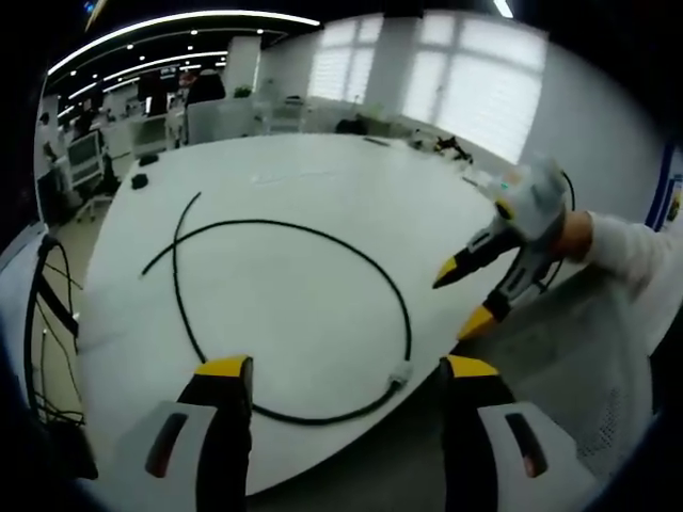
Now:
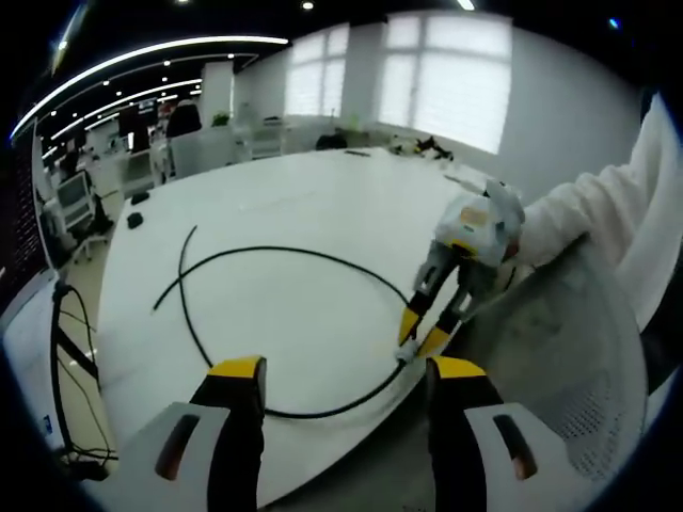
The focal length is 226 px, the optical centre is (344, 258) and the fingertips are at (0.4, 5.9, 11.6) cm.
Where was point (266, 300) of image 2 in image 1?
[262, 277]
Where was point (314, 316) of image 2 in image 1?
[312, 302]
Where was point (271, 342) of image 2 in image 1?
[261, 325]
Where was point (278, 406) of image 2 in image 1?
[264, 404]
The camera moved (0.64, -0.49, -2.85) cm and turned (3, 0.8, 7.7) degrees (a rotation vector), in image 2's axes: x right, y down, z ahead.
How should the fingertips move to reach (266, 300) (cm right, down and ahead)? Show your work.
In image 1: (262, 277)
Lens distortion: small
Corrected for the turn = (262, 277) rotated by (-3, -0.8, -7.7) degrees = (262, 300)
Disparity in x = 262 − 266 = -4 px, too small to triangulate
Depth by eye ≈ 33.6 cm
Right of the camera ≈ -12.3 cm
Down from the camera ≈ 6.5 cm
From the fingertips = (right, down, depth) − fingertips = (-12.3, 6.5, 33.6) − (0.4, 5.9, 11.6) = (-12.7, 0.6, 22.0) cm
Between the fingers? no
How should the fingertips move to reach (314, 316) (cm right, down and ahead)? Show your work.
In image 1: (312, 302)
Lens distortion: small
Corrected for the turn = (312, 302) rotated by (-3, -0.8, -7.7) degrees = (315, 319)
Disparity in y = 319 − 316 = 3 px, too small to triangulate
Depth by eye ≈ 32.2 cm
Right of the camera ≈ -4.5 cm
Down from the camera ≈ 8.4 cm
From the fingertips = (right, down, depth) − fingertips = (-4.5, 8.4, 32.2) − (0.4, 5.9, 11.6) = (-4.9, 2.5, 20.6) cm
Between the fingers? no
